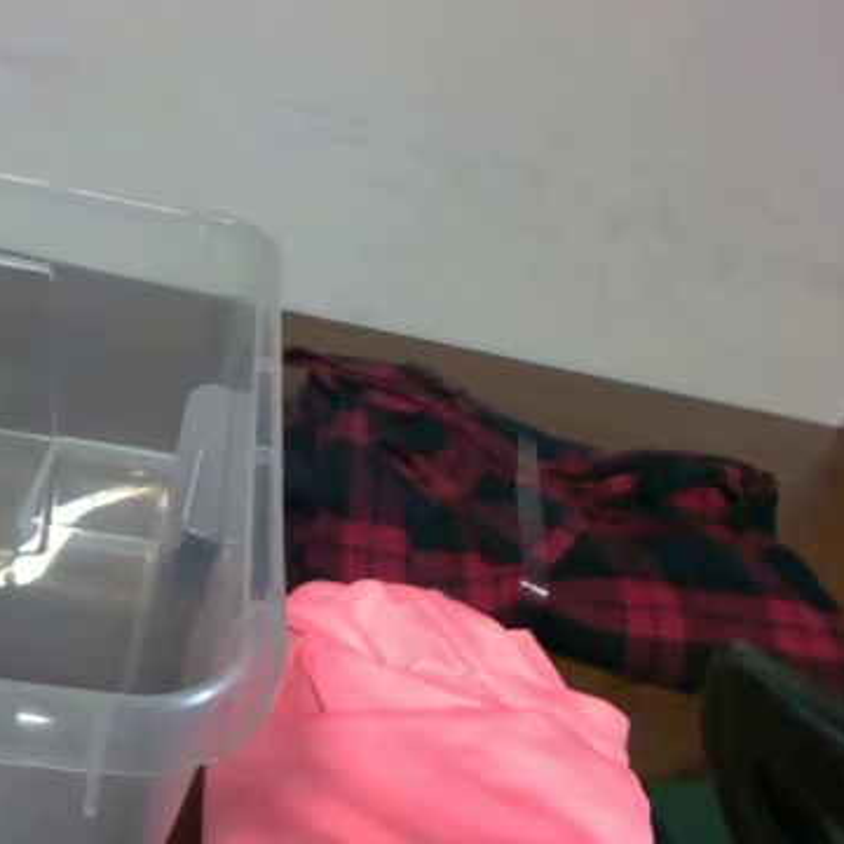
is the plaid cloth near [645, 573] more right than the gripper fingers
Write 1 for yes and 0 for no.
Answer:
1
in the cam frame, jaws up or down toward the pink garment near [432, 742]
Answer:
Down.
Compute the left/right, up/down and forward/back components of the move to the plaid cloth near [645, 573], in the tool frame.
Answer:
15.0 cm to the right, then 14.4 cm down, then 22.5 cm forward.
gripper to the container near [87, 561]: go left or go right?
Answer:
Left.
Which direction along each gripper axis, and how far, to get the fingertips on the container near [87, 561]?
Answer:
10.4 cm to the left, then 12.3 cm down, then 20.3 cm forward.
